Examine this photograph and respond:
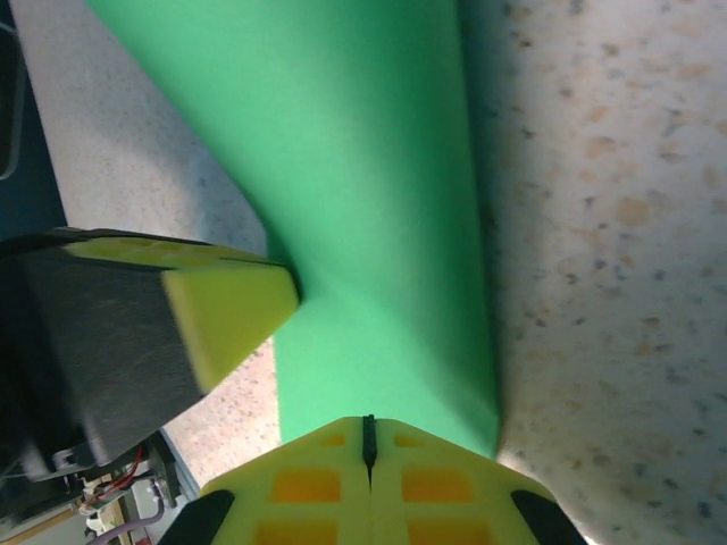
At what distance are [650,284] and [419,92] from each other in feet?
0.157

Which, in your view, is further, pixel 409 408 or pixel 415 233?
pixel 409 408

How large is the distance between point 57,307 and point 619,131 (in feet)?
0.403

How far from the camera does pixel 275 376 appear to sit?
0.177 meters

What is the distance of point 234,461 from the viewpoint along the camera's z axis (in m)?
0.253

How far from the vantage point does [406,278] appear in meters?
0.095

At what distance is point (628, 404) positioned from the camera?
0.228 ft

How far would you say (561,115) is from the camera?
0.067m

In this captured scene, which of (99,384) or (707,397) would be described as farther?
(99,384)

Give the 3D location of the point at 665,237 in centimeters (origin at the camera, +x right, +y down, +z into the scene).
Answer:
(4.1, -0.5, 6.0)

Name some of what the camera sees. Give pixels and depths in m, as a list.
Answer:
- paper (364, 169): 0.089 m

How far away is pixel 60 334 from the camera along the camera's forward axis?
10.9cm

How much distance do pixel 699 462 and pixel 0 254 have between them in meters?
0.164

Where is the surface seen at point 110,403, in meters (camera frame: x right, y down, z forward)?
(-0.067, 0.033, 0.115)

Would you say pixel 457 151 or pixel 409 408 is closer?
pixel 457 151

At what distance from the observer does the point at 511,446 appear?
0.091m

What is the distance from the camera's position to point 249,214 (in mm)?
157
